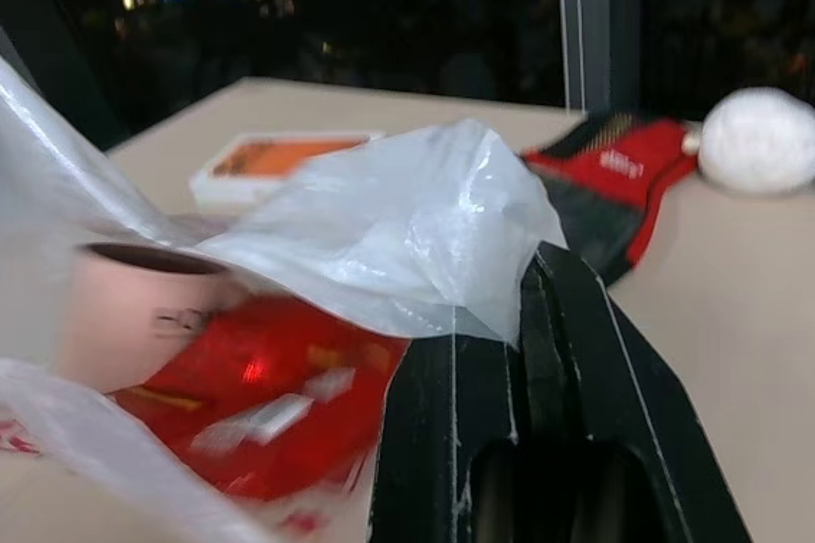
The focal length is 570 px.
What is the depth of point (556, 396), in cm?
6.3
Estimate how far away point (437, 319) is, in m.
0.07
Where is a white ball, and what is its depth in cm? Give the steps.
Pixel: (761, 149)
Edges: (757, 193), (767, 88)
Apparent span = sqrt((767 - 757)^2 + (193 - 88)^2) = 105 px
True span ≈ 7.7 cm
Distance = focal length * true span / apparent span = 570 * 7.7 / 105 = 41.8 cm
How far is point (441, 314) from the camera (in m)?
0.07
